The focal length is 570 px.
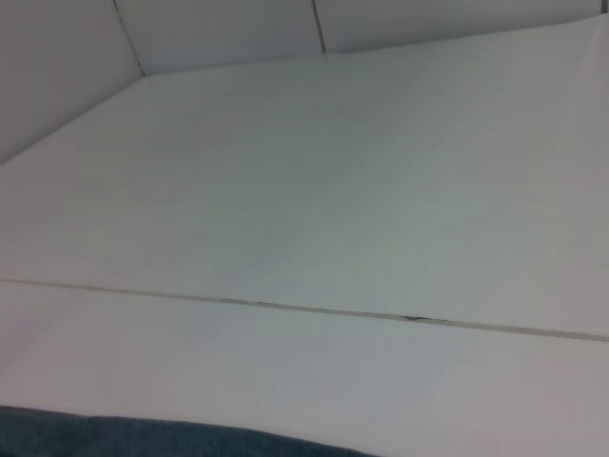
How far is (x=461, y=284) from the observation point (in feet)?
1.35

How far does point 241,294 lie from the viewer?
47.1 centimetres

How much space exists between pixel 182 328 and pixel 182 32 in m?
0.74

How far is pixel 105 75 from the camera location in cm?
105.2

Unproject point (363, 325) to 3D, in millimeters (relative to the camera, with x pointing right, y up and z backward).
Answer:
(37, -67, -407)

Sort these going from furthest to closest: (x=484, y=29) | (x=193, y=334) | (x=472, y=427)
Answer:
(x=484, y=29) → (x=193, y=334) → (x=472, y=427)

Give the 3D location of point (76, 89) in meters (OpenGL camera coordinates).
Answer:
(-0.405, 0.244, -1.006)

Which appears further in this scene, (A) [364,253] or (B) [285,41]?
(B) [285,41]

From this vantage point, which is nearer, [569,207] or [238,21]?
[569,207]

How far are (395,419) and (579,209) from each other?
0.23 metres

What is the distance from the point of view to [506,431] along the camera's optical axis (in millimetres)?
310

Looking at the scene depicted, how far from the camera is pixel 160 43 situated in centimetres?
107.6

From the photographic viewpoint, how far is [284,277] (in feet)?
1.56

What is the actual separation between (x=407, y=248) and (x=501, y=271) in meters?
0.08

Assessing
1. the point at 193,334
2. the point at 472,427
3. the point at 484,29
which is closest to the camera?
the point at 472,427

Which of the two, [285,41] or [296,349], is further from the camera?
[285,41]

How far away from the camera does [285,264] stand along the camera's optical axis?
1.605 ft

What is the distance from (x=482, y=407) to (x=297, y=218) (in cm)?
27.3

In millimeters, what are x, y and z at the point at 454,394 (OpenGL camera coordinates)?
(83, -96, -337)

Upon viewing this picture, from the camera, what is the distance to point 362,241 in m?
0.49

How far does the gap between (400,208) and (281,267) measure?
12.1 centimetres

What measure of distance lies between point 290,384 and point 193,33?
0.82m

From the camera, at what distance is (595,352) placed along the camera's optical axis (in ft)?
1.11
